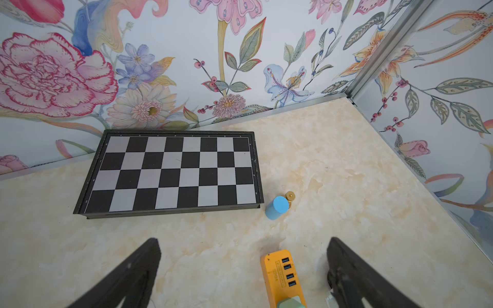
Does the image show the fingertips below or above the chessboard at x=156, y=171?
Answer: below
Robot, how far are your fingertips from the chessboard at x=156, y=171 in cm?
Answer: 28.7cm
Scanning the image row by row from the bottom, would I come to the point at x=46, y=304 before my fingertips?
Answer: yes
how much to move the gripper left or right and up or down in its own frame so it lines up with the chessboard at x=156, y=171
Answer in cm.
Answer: left 16.6cm; down 9.5cm
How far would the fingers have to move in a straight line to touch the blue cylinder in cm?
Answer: 22.6cm
